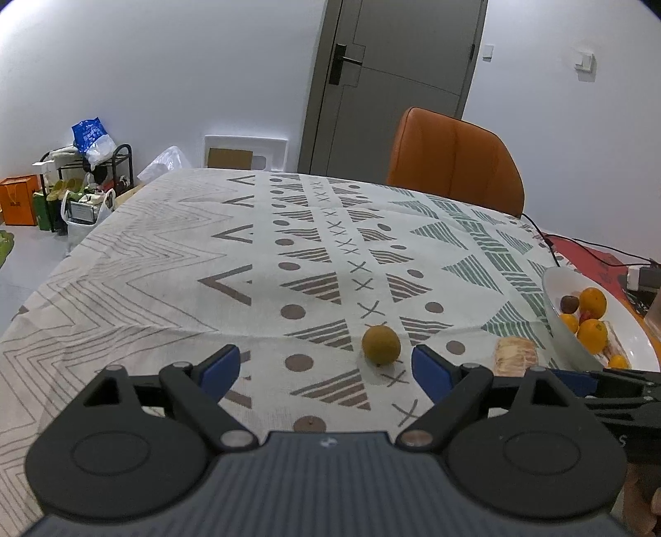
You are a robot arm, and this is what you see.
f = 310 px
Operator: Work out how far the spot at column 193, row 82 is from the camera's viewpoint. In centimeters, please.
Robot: 127.4 cm
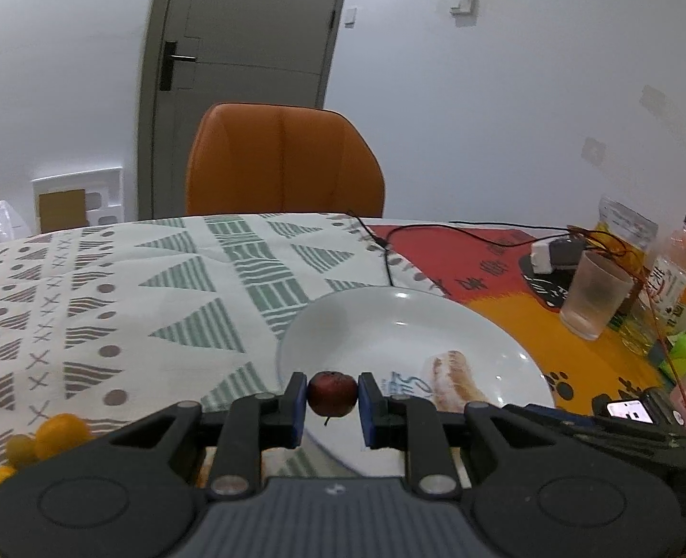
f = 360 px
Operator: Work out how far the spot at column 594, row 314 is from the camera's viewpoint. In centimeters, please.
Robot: 38.2 cm
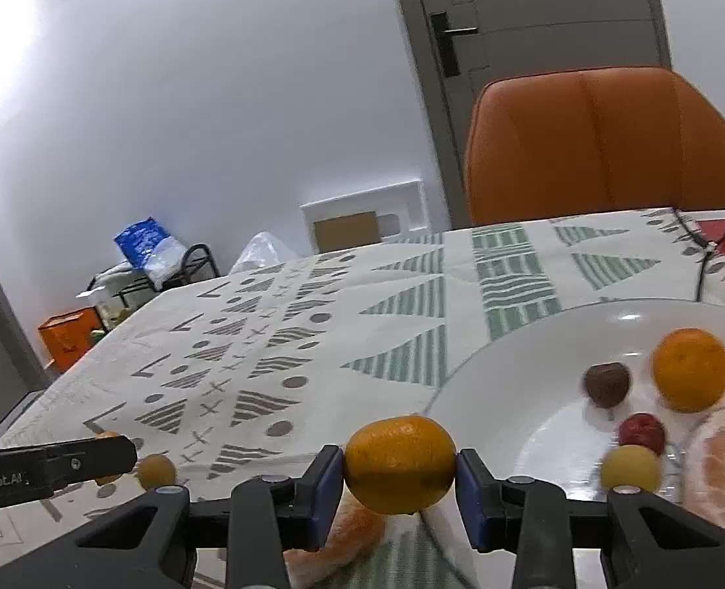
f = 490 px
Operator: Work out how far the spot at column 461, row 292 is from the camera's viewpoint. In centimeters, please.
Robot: 39.3 cm
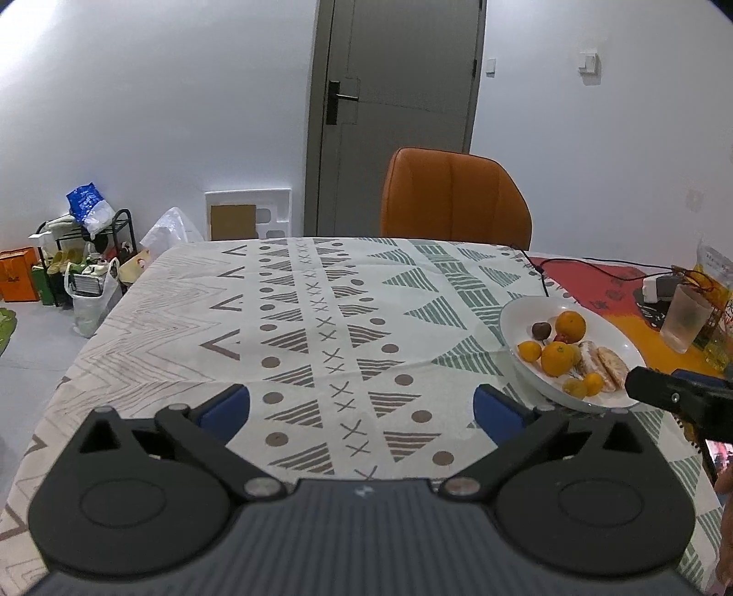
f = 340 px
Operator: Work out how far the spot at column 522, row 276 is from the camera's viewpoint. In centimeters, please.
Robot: 55.6 cm
